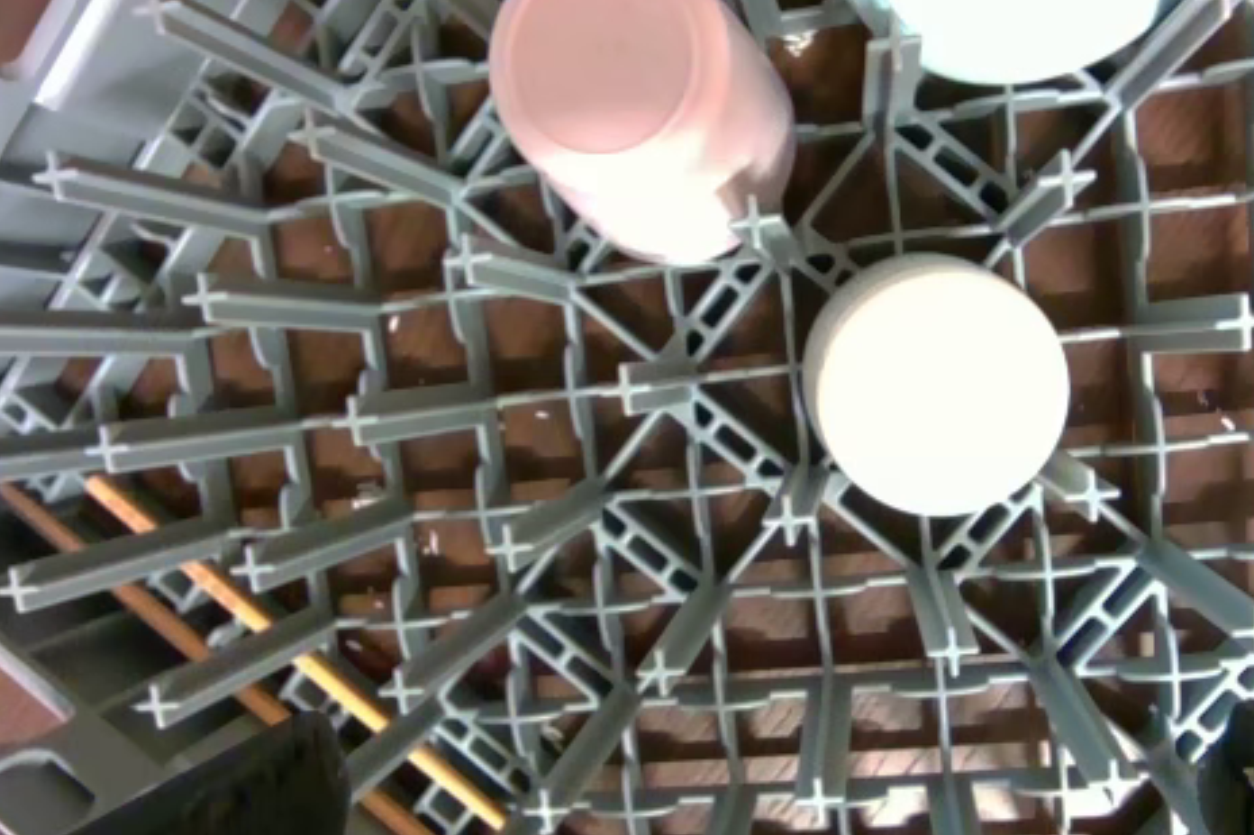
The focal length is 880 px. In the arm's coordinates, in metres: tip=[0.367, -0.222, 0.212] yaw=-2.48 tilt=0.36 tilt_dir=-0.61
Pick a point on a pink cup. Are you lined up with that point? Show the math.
Pink cup: pixel (647, 112)
Where the gripper would land: (833, 514)
Error right in the picture ≈ -0.039 m
Error up in the picture ≈ 0.104 m
Picture right, in the arm's axes = (cos(yaw), sin(yaw)) = (cos(-2.48), sin(-2.48)) = (-0.789, -0.614)
Picture up, in the arm's axes = (-sin(yaw), cos(yaw)) = (0.614, -0.789)
Move = error right × picture right + error up × picture up = -0.039 × (-0.789, -0.614) + 0.104 × (0.614, -0.789) = (0.095, -0.058) m
Target = tip + move = (0.367, -0.222) + (0.095, -0.058) = (0.462, -0.280) m
Distance to move = √(0.095² + (-0.058)²) = 0.111 m
Lined up (within 0.02 m)? 0.111 ≥ 0.02, so no
